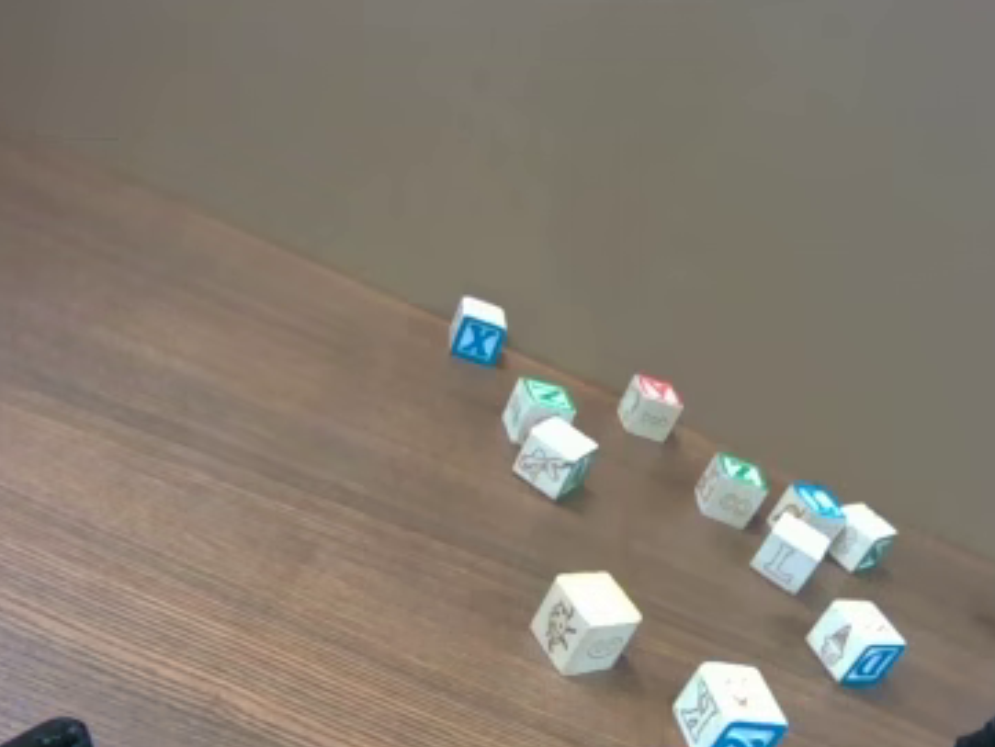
For the baseball-picture cube near (726, 709) to end up horizontally centred in the image, which way sideways does it need to move?
left

what's the camera-frame offset from the baseball-picture cube near (726, 709) to the pale wooden cube near (585, 621) (left/right, up/down, forward/back)? (in centimetres)
left: 5.5 centimeters; up: 3.3 centimeters; forward: 0.9 centimeters

Is the pale wooden cube near (585, 621) more than 2 centimeters in width?
yes

